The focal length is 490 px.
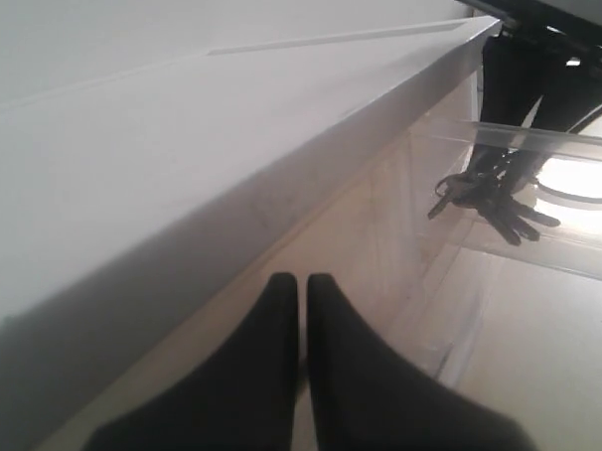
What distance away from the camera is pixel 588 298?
413 mm

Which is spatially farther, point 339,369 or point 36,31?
point 36,31

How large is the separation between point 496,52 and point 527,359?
0.759 feet

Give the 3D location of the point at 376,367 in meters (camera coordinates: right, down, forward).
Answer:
(0.011, 0.021, 0.073)

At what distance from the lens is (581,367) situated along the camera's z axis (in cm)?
35.3

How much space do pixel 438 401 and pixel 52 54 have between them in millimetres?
315

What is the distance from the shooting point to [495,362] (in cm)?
37.0

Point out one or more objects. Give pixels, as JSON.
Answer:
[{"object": "keys", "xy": [487, 200]}]

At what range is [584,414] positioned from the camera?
0.319 meters

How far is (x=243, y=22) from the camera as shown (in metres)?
0.428

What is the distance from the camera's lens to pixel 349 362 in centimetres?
7.5

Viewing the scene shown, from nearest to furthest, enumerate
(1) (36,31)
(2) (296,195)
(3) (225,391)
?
(3) (225,391) → (2) (296,195) → (1) (36,31)

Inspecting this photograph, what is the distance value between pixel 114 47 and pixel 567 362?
386mm

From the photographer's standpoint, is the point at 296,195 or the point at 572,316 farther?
the point at 572,316

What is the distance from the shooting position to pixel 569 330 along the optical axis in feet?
1.264

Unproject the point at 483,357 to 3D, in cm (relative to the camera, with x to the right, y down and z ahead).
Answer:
(13.7, 9.8, 37.5)

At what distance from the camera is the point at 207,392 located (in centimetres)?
6.7
